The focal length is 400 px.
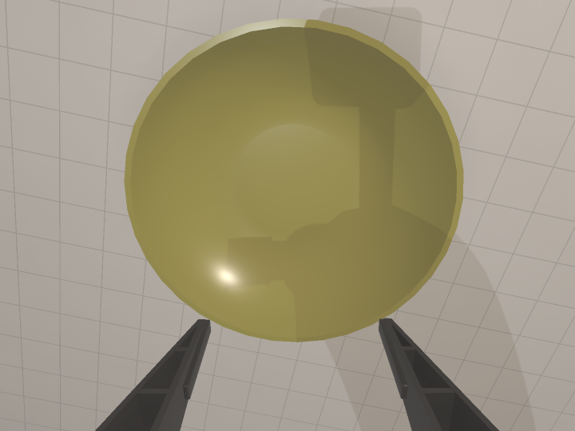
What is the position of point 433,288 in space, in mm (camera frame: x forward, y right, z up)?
(250, 91, -46)

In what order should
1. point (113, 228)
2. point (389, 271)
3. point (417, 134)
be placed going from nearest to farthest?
point (417, 134)
point (389, 271)
point (113, 228)

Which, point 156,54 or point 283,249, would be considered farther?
point 283,249

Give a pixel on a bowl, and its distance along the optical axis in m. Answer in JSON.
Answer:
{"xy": [294, 179], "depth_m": 0.224}

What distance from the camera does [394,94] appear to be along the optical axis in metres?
0.187

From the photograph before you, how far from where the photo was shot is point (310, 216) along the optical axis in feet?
0.761

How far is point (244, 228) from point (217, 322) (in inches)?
2.16

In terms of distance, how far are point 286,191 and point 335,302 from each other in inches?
2.74

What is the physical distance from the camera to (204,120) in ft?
0.673

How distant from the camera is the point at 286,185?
0.740ft

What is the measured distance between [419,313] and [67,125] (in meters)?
0.238

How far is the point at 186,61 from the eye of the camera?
6.74 inches

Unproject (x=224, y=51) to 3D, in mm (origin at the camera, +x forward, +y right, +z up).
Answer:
(176, -28, 72)

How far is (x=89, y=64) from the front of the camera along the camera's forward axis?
0.211 metres

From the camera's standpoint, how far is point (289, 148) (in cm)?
21.8

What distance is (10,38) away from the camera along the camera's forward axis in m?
0.208

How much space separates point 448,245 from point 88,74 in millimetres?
206

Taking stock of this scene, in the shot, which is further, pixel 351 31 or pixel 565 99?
pixel 565 99
